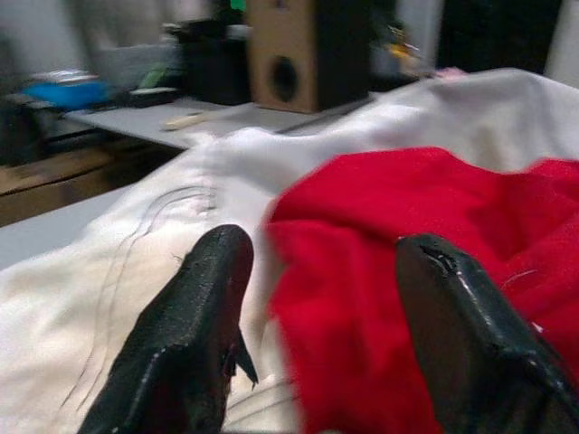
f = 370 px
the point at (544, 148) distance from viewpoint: 0.27 m.
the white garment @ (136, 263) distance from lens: 0.19 m.
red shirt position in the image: (384, 199)
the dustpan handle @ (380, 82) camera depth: Not in the image.
